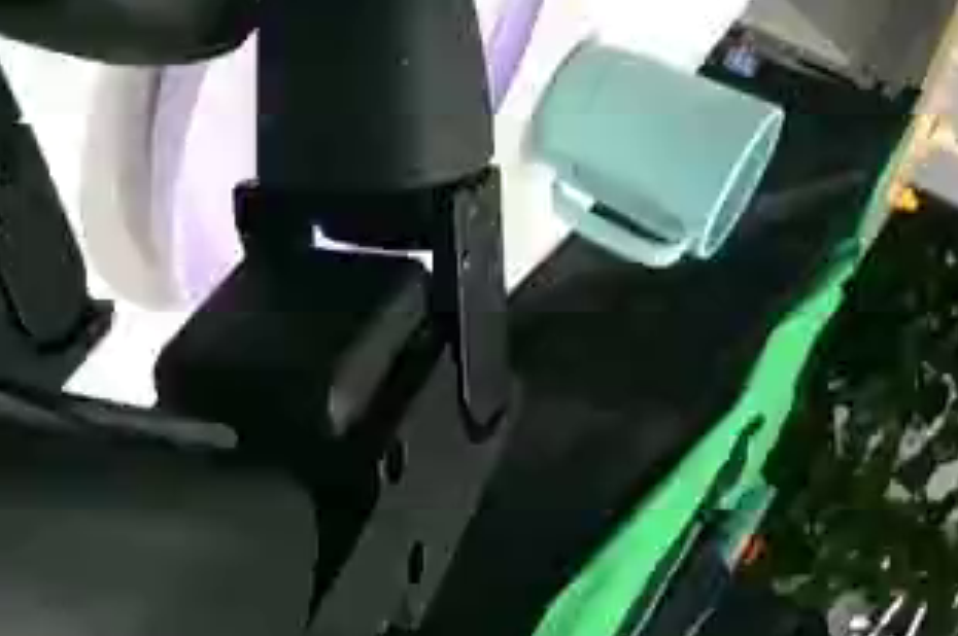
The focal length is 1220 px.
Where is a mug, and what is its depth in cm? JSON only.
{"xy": [662, 149], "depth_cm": 54.7}
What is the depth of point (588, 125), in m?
0.560
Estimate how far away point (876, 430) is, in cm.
382.1
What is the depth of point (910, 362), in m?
3.747
